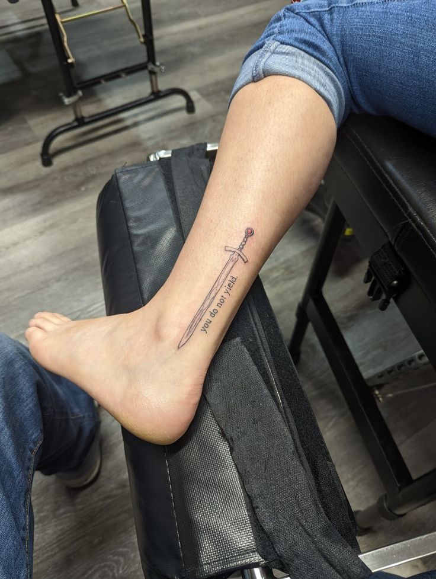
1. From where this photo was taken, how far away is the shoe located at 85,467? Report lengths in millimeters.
It's about 1046 mm away.
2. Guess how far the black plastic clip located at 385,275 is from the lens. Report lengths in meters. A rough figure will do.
Depth: 0.71 m.
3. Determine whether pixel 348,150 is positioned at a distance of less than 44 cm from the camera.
no
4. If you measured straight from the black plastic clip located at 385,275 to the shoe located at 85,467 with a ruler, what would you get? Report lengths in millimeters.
It comes to 650 mm.
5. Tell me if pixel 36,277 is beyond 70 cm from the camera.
yes
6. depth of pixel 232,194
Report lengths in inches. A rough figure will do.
Looks like 28 in.
